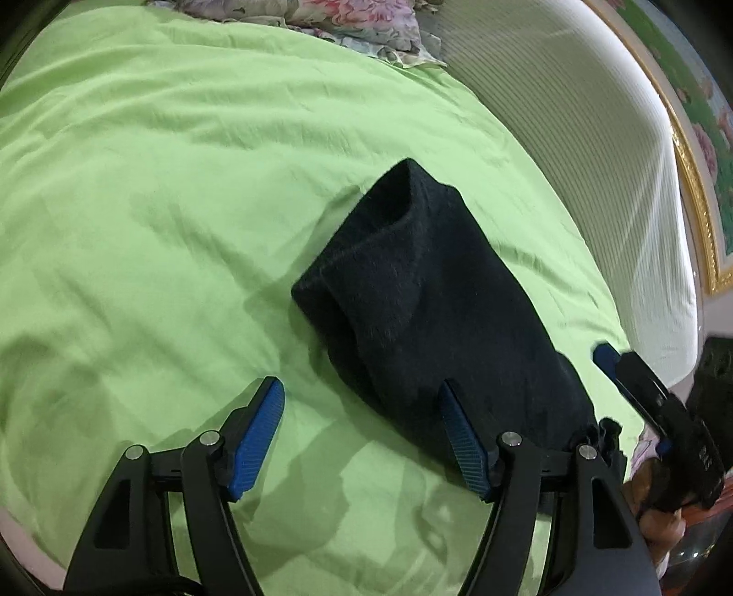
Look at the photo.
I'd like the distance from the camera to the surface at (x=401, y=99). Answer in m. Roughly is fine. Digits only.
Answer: 0.22
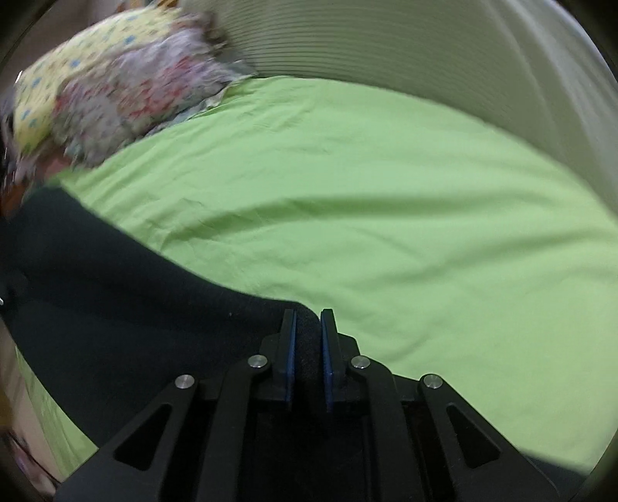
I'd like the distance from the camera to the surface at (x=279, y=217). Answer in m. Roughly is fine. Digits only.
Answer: 0.18
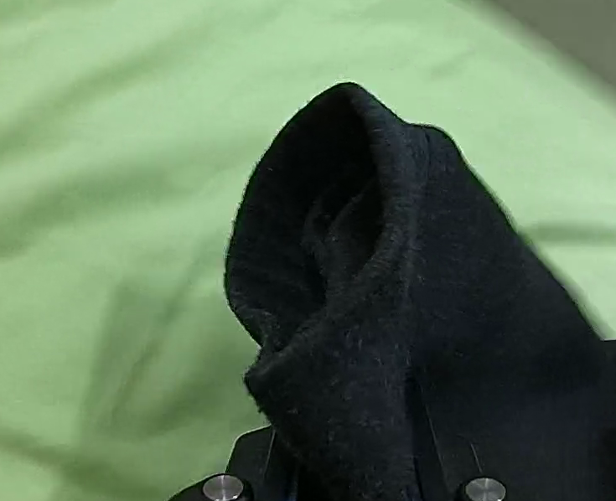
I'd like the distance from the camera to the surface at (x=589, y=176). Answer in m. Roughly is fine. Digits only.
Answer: 0.39
